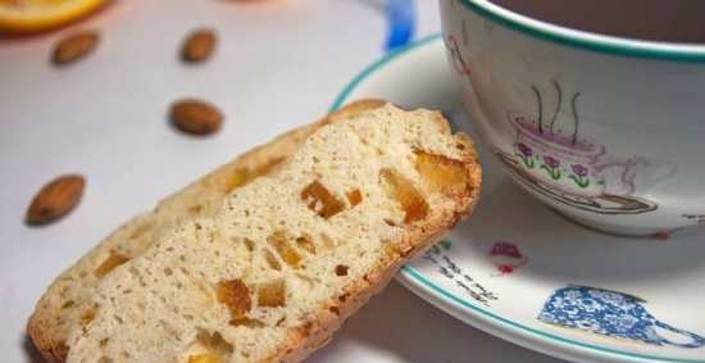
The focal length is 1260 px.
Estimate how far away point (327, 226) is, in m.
0.311
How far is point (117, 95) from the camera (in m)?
0.431
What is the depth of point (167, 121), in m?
0.415
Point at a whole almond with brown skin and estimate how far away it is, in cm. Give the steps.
Position in the image: (55, 199)
Opposite edges: (27, 222), (82, 177)
Size in the image = √((82 - 27)² + (222 - 177)²) = 71 px
True size ≈ 2.1 cm
Distance = focal length · true size / size in the image = 1260 · 2.1 / 71 = 37.3 cm
